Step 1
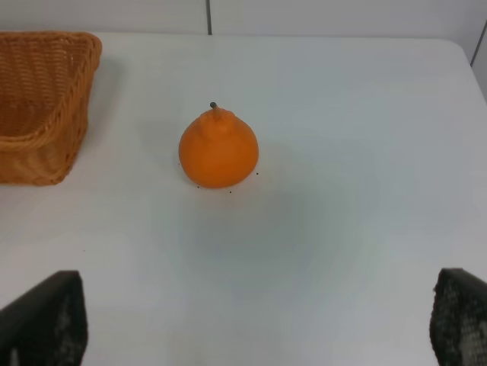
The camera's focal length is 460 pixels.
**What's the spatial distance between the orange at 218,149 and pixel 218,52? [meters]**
0.27 m

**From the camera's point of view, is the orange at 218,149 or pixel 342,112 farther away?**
pixel 342,112

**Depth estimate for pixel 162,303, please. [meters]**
0.41 m

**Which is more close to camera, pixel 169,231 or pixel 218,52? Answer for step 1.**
pixel 169,231

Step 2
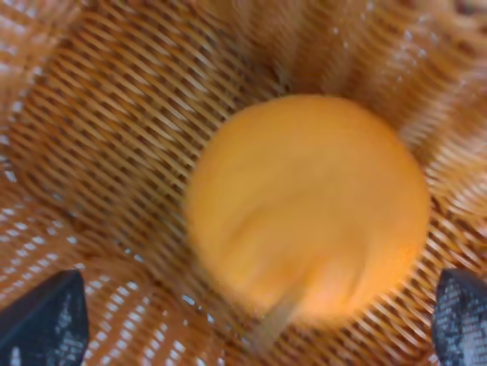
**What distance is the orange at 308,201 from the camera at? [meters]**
0.16 m

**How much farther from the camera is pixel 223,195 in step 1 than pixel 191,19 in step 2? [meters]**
0.27 m

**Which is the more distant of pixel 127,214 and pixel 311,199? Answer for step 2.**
pixel 127,214

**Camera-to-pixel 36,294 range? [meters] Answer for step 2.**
0.10 m

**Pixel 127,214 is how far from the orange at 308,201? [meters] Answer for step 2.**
0.11 m

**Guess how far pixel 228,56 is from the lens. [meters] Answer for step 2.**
0.22 m

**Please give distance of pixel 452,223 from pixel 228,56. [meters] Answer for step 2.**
0.13 m

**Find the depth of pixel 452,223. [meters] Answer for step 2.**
0.22 m

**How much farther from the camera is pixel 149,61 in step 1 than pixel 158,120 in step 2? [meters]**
0.44 m

